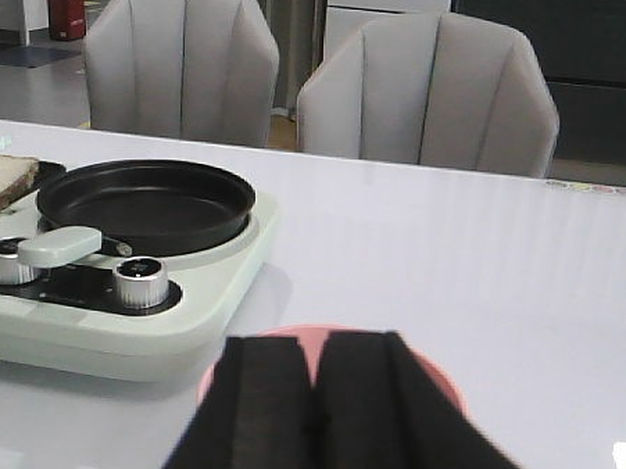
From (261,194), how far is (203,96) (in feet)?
4.172

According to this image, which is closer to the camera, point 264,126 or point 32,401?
point 32,401

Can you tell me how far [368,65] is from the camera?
132.3 cm

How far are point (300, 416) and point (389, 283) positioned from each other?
1.646 feet

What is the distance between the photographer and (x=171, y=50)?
1768mm

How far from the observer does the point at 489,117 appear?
4.189ft

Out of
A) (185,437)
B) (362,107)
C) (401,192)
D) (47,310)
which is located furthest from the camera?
(362,107)

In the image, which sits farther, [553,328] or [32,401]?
[553,328]

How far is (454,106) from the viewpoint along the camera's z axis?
1.310 m

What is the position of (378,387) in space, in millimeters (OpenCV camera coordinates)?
(9, 22, 100)

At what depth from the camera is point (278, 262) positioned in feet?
1.999

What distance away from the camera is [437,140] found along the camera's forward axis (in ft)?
4.373

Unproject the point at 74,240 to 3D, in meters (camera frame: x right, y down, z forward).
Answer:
(-0.139, 0.004, 0.396)

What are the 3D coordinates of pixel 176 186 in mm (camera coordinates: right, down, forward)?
(-119, -42, 593)

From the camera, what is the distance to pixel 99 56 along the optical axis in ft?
5.432

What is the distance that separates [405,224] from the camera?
0.719 m

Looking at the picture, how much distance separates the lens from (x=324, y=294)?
1.846 ft

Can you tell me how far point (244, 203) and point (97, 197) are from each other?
127mm

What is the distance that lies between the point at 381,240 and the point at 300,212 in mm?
100

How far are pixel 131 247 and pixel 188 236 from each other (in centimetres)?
3.8

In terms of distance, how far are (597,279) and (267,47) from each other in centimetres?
123.1

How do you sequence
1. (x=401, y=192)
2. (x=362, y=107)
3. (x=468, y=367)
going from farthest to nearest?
(x=362, y=107) > (x=401, y=192) > (x=468, y=367)

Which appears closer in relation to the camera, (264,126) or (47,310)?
(47,310)
